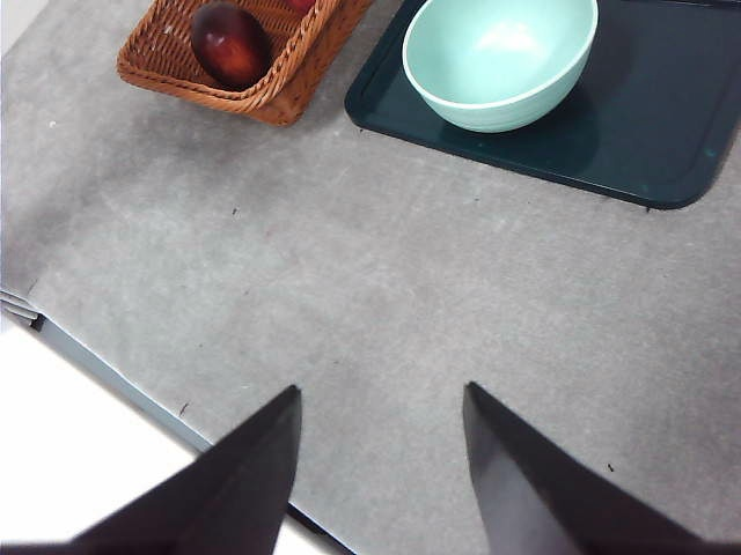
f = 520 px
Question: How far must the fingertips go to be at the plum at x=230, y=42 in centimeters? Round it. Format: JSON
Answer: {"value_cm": 39}

